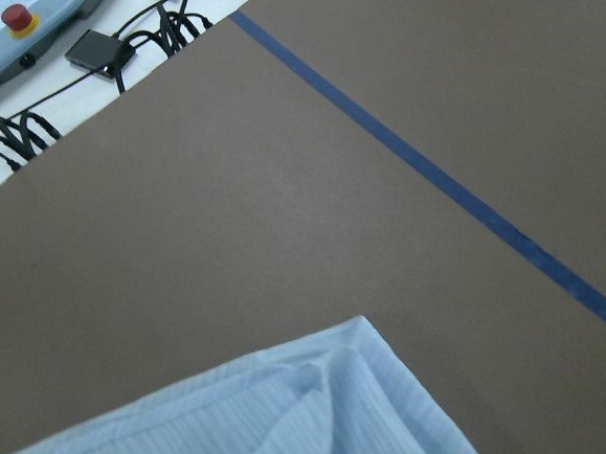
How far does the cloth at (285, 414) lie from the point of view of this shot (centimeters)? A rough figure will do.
Around 22 centimeters
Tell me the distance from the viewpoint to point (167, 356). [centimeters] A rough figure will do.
Around 26 centimeters
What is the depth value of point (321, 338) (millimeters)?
Around 244 millimeters
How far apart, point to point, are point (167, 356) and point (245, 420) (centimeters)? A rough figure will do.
Around 6 centimeters
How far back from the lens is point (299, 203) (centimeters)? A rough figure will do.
Around 29 centimeters
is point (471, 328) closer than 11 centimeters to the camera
No
